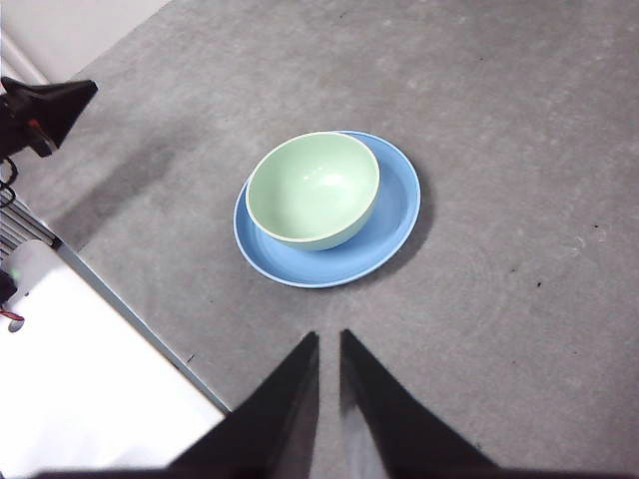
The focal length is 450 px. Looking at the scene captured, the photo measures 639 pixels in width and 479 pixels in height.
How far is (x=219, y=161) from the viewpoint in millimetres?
567

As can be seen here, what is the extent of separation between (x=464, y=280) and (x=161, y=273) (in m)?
0.32

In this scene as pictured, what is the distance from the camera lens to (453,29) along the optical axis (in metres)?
0.60

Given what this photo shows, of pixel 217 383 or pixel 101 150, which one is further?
pixel 101 150

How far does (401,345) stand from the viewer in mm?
394

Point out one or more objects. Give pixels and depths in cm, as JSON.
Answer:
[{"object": "bowl", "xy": [312, 190], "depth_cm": 49.0}, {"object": "plate", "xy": [396, 205], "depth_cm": 46.0}]

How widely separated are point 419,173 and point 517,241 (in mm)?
126

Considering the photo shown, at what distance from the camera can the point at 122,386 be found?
0.43 m

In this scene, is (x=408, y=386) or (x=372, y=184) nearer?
(x=408, y=386)

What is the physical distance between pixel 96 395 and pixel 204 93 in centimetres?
41.9

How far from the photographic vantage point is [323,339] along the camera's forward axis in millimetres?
413

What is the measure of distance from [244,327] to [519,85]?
0.41 meters

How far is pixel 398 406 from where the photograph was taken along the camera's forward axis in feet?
0.27

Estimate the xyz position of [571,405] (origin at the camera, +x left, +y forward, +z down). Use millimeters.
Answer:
(-186, 345, 128)

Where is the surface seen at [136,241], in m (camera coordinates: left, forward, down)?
(0.222, 0.525, 0.004)

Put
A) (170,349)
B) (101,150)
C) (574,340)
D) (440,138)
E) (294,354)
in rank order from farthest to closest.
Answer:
(101,150) > (440,138) > (170,349) > (574,340) > (294,354)

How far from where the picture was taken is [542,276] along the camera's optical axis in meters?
0.40

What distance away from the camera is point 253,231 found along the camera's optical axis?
48.3 cm
